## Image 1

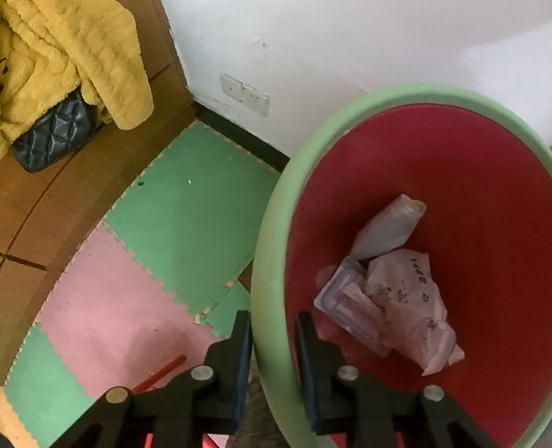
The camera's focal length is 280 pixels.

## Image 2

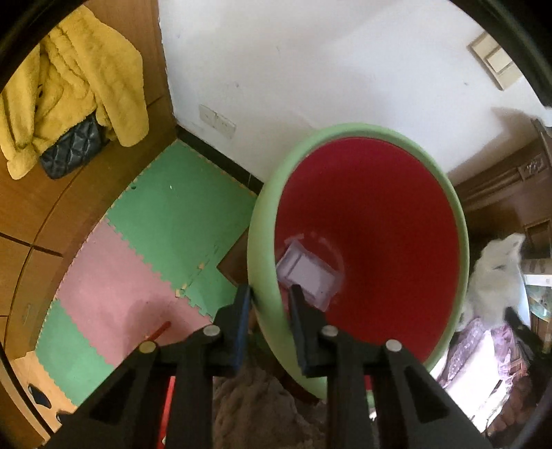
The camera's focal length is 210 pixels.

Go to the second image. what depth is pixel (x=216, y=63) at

43.7 cm

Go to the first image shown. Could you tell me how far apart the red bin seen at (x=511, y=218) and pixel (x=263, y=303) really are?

22.3 cm

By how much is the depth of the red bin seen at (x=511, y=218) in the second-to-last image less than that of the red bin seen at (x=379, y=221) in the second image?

5.4 cm

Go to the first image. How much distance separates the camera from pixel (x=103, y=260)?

88.9 cm

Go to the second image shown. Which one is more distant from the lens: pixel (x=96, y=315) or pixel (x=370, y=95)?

pixel (x=96, y=315)

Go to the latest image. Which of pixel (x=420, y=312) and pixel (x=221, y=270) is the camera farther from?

pixel (x=221, y=270)

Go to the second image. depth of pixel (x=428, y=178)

17.4 cm

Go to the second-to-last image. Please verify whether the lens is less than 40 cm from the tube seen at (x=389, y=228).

yes

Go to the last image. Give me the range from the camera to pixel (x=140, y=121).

48.9 cm

